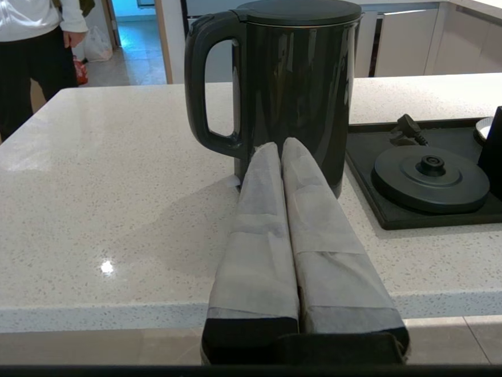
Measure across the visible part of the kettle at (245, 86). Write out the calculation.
Real size ≈ 16.8 cm
Edges: (185, 80), (350, 99)
Apparent size = √((350 − 185)² + (99 − 80)²) = 166 px
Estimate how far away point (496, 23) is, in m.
1.576
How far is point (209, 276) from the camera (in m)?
0.371
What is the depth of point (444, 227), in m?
0.426
